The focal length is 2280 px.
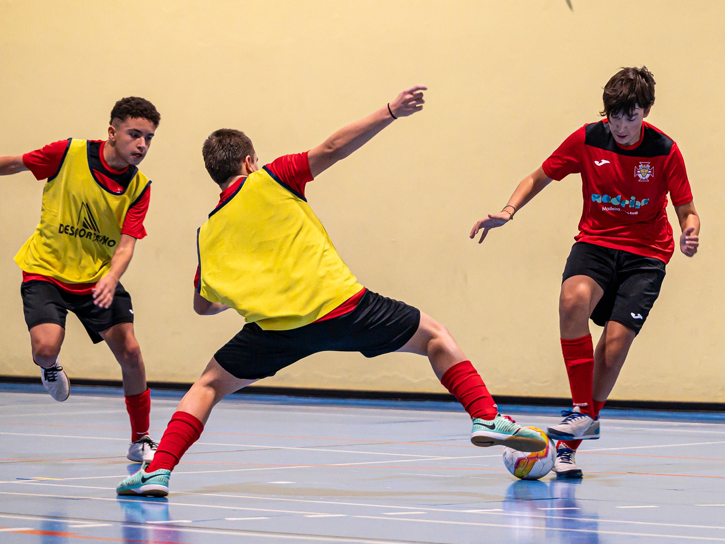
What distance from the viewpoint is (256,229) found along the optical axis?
8.59 m

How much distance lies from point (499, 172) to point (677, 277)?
6.20 ft

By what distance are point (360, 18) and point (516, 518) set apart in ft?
40.5

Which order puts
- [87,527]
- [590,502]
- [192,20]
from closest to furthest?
1. [87,527]
2. [590,502]
3. [192,20]

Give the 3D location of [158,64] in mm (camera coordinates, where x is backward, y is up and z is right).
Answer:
(-21263, 1931, -1901)

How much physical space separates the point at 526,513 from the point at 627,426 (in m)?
7.85

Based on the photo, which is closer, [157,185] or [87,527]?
[87,527]

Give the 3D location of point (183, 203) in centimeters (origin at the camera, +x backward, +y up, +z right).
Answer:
(-2101, 63, -165)

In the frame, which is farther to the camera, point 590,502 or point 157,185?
point 157,185

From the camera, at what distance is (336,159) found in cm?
855

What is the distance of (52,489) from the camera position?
904cm

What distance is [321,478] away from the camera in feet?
32.5

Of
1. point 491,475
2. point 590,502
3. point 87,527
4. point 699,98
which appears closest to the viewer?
point 87,527

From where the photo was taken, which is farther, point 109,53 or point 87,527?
point 109,53

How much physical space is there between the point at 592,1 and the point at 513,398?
10.6 ft

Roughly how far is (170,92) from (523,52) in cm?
414

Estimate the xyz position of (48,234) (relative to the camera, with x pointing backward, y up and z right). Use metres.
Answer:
(-11.53, 0.19, -1.58)

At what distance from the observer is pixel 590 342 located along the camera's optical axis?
10.1 m

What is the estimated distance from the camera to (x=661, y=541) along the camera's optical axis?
6.76 meters

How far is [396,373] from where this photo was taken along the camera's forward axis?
19514mm

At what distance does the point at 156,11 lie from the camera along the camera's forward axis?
837 inches

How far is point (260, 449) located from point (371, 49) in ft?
25.5

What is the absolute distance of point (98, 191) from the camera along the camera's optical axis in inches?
447
